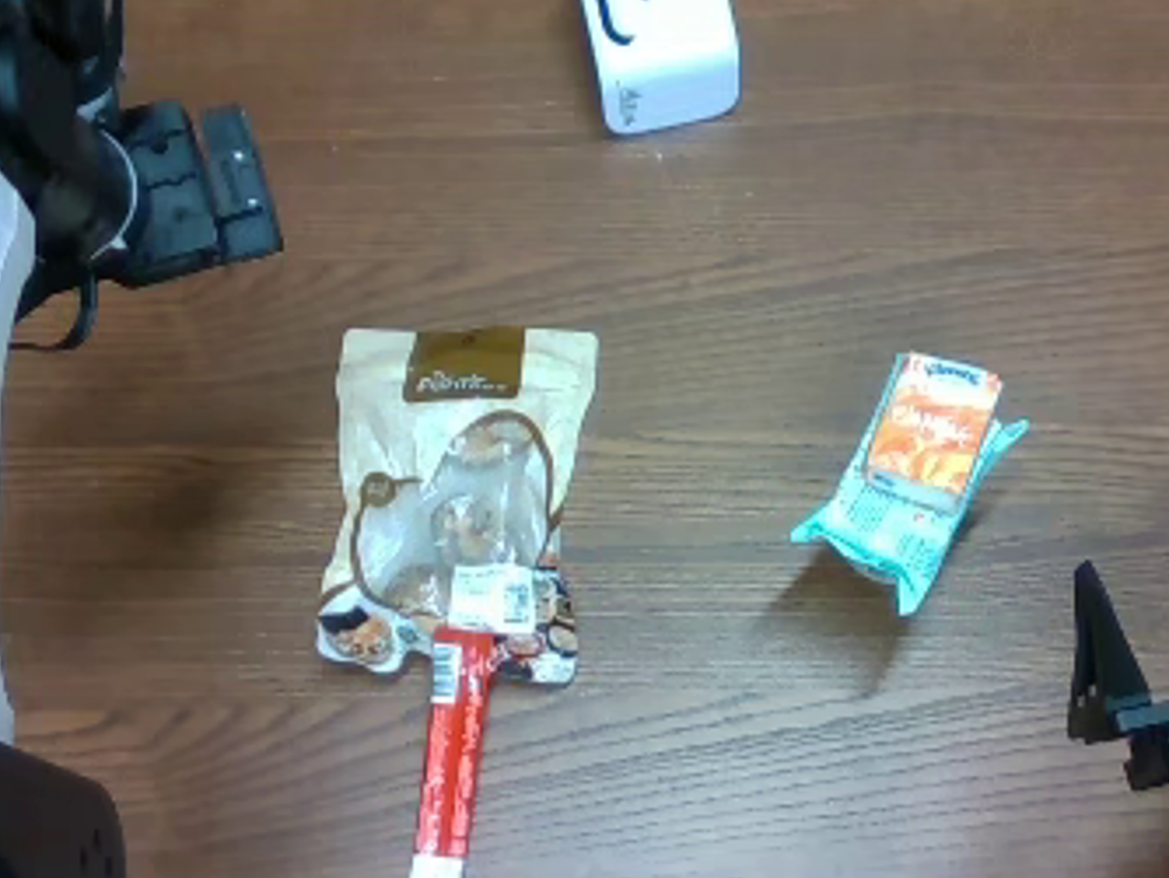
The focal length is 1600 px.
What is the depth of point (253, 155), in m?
0.69
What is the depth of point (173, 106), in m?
0.67
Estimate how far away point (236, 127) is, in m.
0.69
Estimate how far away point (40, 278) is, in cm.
66.3
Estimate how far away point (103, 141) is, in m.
0.62
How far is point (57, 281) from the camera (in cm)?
66.3
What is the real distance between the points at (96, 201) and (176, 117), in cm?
7.6
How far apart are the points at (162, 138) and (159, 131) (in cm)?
0.3
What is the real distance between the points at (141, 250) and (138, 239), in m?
0.004
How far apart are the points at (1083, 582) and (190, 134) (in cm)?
44.2
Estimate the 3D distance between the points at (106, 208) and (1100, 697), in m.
0.46
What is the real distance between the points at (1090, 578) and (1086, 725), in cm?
6.8
